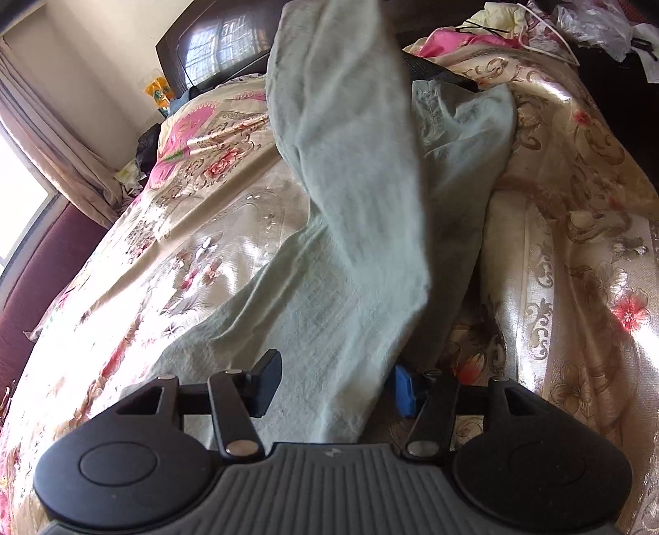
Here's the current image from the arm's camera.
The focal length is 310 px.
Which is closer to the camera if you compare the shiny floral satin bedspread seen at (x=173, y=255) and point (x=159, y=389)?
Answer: Point (x=159, y=389)
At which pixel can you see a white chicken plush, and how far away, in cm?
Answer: No white chicken plush in this image
